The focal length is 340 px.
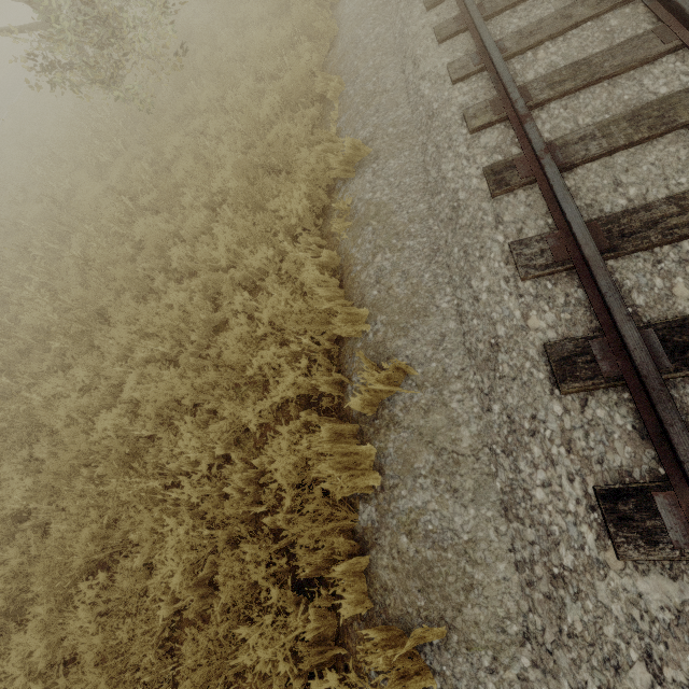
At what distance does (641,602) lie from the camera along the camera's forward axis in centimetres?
197

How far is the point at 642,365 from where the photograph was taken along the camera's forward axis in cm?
222

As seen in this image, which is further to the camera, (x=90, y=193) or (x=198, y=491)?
(x=90, y=193)

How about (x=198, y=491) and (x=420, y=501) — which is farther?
(x=198, y=491)

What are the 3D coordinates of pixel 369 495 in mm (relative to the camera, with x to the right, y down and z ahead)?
(228, 1363, 3104)

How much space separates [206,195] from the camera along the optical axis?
6.68 m

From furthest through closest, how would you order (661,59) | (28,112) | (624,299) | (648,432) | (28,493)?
(28,112) → (28,493) → (661,59) → (624,299) → (648,432)

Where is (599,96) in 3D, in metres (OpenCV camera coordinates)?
(2.56, -2.49, 3.46)

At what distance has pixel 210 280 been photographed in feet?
18.5

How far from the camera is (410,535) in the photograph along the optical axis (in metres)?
2.73

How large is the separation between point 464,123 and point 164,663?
6672 millimetres

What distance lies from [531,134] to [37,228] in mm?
11103

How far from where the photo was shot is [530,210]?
3.26m

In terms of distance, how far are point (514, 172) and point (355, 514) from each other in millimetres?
3644

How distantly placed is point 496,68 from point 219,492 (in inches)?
228

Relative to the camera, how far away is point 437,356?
3.21 metres

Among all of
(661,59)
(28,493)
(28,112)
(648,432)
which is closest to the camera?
(648,432)

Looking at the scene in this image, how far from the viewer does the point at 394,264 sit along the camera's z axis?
3848 millimetres

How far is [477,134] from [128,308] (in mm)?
5823

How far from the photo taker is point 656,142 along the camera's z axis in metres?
3.03

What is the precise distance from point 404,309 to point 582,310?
1523 mm

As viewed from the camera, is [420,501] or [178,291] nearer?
[420,501]

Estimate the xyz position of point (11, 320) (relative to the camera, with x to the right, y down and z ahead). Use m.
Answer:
(-7.44, -0.54, 7.70)
